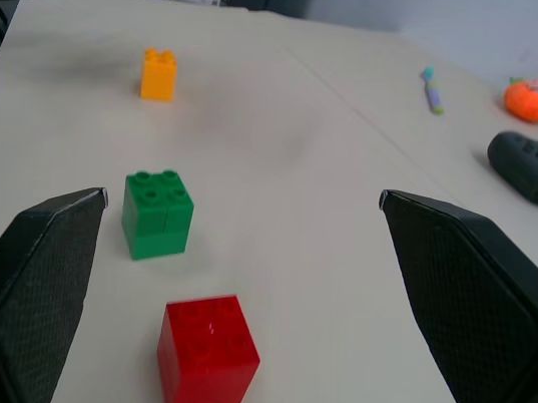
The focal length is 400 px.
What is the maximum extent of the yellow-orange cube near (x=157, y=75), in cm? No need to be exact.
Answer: 5 cm.
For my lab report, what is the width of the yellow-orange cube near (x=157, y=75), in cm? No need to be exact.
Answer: 3 cm.
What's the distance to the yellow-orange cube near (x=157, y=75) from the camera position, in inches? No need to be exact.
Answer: 14 in.
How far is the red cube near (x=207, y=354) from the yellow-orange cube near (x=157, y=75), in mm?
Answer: 274 mm.
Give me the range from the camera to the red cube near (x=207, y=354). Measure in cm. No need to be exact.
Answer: 15 cm.
